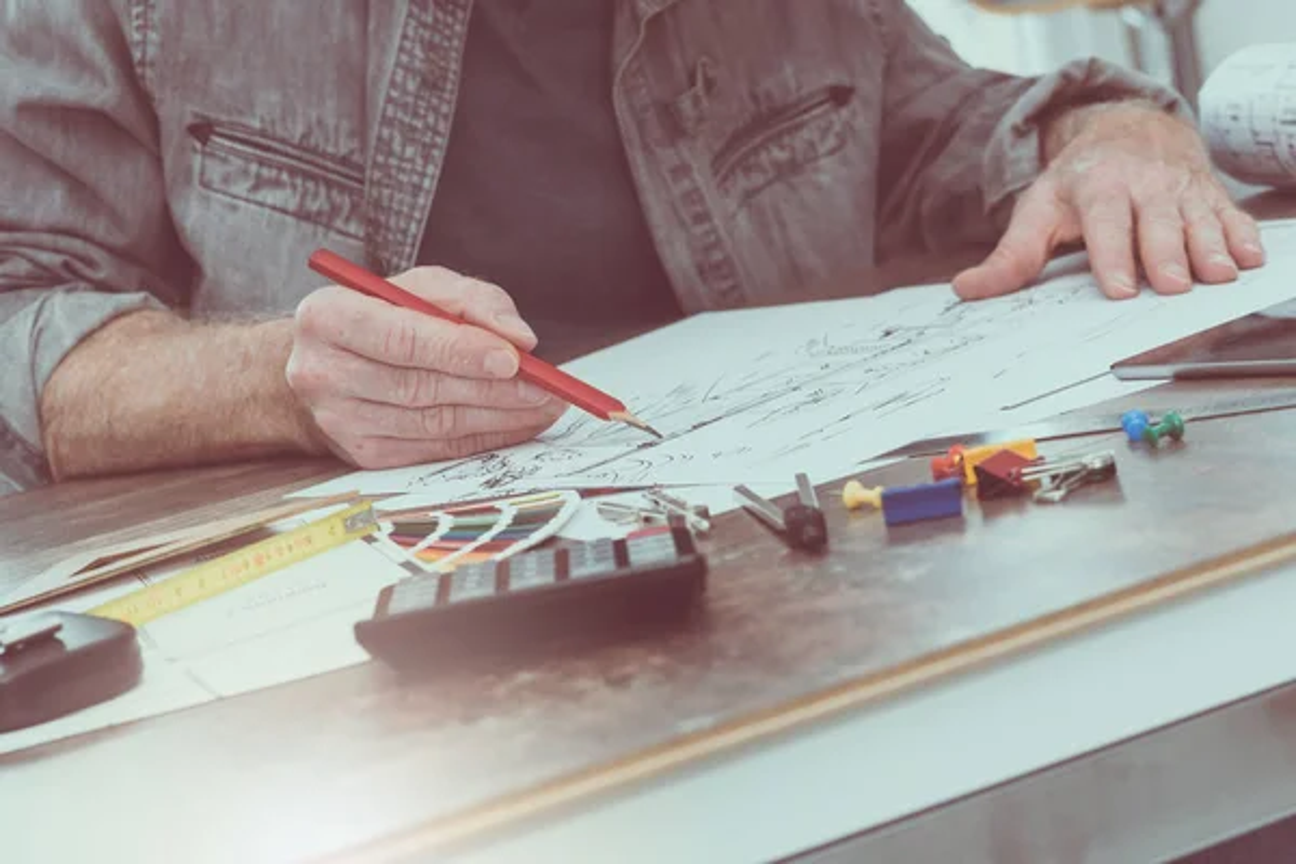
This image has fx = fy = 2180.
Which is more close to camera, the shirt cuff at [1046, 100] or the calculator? The calculator
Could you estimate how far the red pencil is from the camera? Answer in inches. 38.8 inches
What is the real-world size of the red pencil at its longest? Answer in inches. 6.8 inches
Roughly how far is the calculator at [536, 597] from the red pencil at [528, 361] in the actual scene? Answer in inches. 11.7 inches
